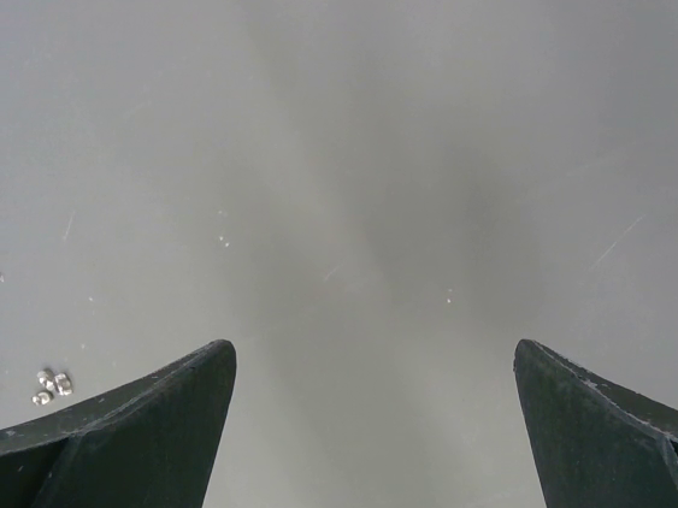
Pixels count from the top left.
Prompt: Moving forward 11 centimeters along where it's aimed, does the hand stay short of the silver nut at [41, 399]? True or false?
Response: false

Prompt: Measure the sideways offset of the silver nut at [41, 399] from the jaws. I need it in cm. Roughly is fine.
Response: left: 24 centimeters

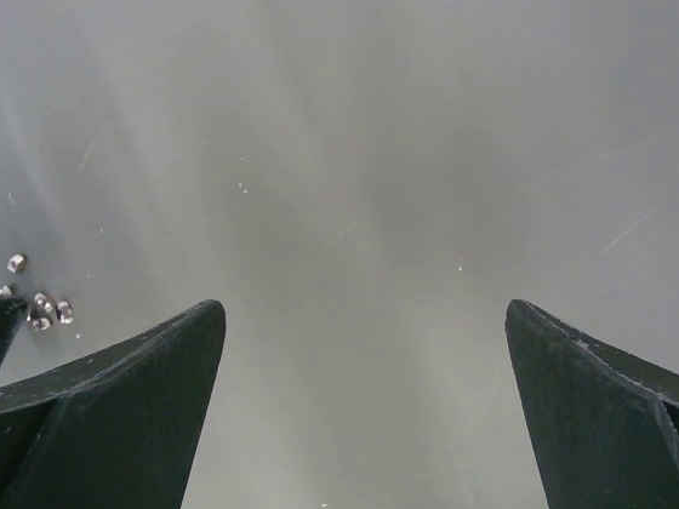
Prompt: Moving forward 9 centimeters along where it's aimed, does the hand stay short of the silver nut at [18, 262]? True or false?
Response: true

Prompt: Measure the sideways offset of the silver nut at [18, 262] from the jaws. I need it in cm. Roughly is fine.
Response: left: 25 centimeters

